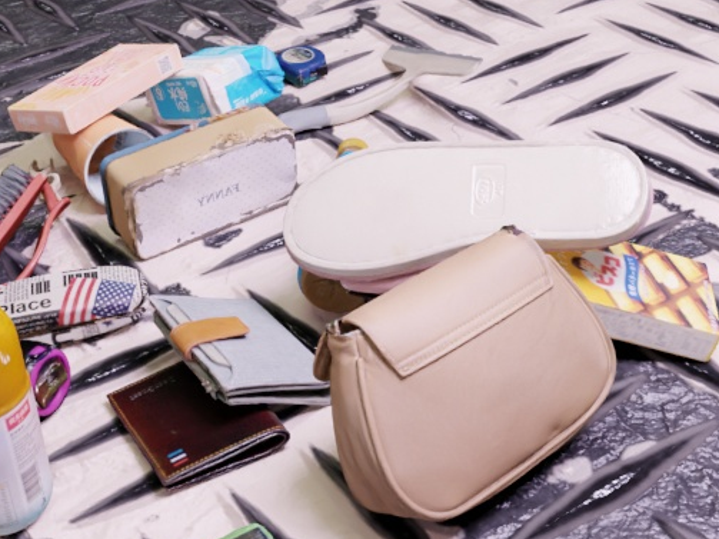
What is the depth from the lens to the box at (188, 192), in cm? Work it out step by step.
Edges: (107, 213), (295, 140)
True span across the view ≈ 17.9 cm
Apparent span = √((295 - 107)² + (213 - 140)²) = 202 px
Focal length ≈ 1310 px
Distance = focal length × true span / apparent span = 1310 × 17.9 / 202 = 116.1 cm
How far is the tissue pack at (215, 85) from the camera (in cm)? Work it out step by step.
Edges: (148, 98), (279, 64)
True span across the view ≈ 13.7 cm
Apparent span = √((279 - 148)² + (98 - 64)²) = 135 px
Distance = focal length × true span / apparent span = 1310 × 13.7 / 135 = 132.9 cm
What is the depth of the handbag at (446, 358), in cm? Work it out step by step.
Edges: (339, 464), (598, 317)
True span across the view ≈ 19.6 cm
Apparent span = √((598 - 339)² + (464 - 317)²) = 298 px
Distance = focal length × true span / apparent span = 1310 × 19.6 / 298 = 86.2 cm
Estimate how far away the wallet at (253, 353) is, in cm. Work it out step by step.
Edges: (149, 297), (328, 402)
True span across the view ≈ 15.2 cm
Apparent span = √((328 - 149)² + (402 - 297)²) = 208 px
Distance = focal length × true span / apparent span = 1310 × 15.2 / 208 = 95.7 cm
